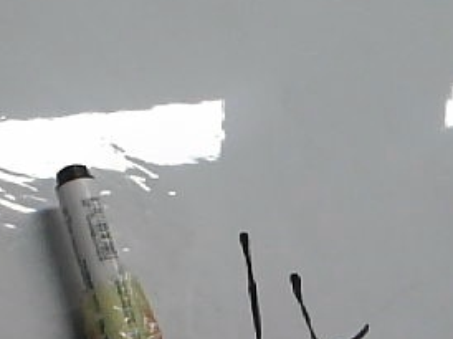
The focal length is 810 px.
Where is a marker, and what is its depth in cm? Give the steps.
Pixel: (123, 333)
Opposite edges: (86, 330), (149, 309)
Apparent size = sqrt((149 - 86)^2 + (330 - 309)^2) = 66 px
Actual size ≈ 2.5 cm
Distance = focal length * actual size / apparent size = 810 * 2.5 / 66 = 30.7 cm
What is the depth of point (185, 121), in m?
0.361
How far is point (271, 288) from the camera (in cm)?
35.2
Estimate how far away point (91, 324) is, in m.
0.298
